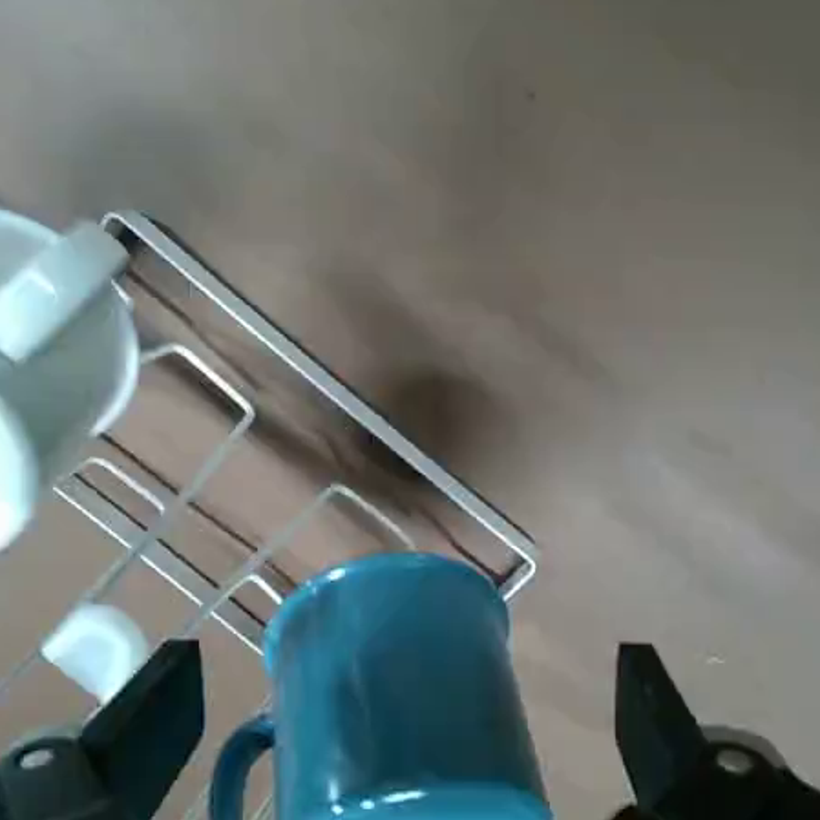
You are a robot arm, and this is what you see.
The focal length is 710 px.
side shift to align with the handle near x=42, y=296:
left 8.1 cm
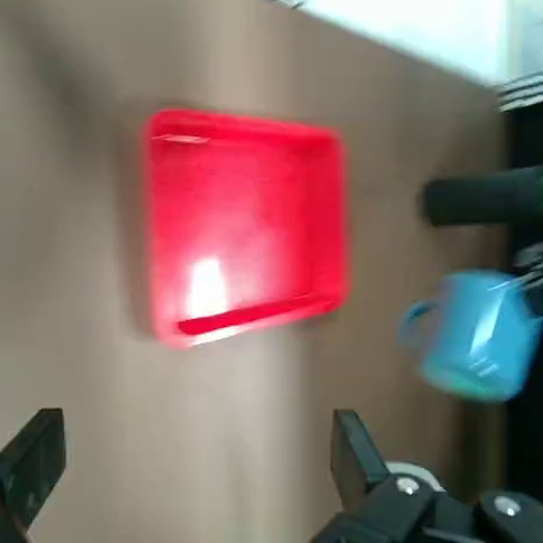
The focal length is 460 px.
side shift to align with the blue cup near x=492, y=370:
right 21.5 cm
